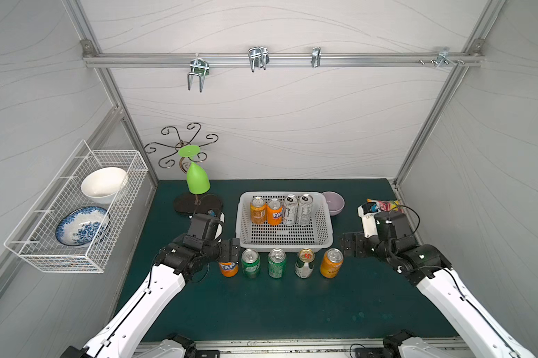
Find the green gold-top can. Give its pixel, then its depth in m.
(304, 267), 0.863 m
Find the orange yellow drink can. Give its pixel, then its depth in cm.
(332, 259), 86.5 cm
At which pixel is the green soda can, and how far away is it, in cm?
(250, 257), 85.7 cm
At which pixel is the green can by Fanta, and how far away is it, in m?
(277, 256), 0.863 m
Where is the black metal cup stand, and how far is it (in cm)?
(209, 204), 113.3 cm
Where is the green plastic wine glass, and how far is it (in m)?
(198, 180), 0.938 m
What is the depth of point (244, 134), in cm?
108.8
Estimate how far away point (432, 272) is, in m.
0.494
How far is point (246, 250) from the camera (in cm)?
87.2
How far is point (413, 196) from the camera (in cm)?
119.8
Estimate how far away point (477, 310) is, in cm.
44.4
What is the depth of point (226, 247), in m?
0.702
